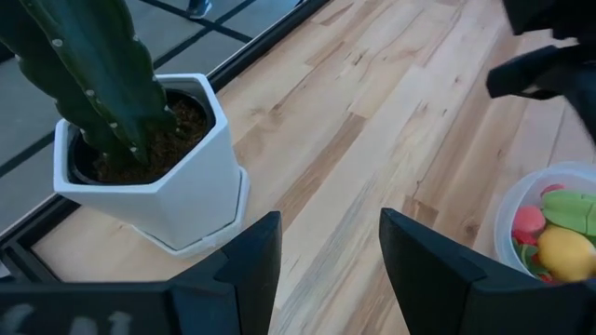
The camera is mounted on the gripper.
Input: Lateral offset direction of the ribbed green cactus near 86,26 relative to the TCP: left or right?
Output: Left
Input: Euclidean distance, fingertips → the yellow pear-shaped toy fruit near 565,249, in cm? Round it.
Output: 30 cm
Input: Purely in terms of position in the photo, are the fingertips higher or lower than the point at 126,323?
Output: Higher
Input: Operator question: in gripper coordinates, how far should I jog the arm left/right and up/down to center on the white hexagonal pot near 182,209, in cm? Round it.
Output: Left 11 cm, then down 6 cm
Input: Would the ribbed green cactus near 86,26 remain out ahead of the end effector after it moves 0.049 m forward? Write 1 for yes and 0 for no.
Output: 1
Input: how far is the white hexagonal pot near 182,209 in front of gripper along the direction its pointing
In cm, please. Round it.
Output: 12 cm
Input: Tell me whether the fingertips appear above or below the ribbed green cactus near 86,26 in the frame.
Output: Below
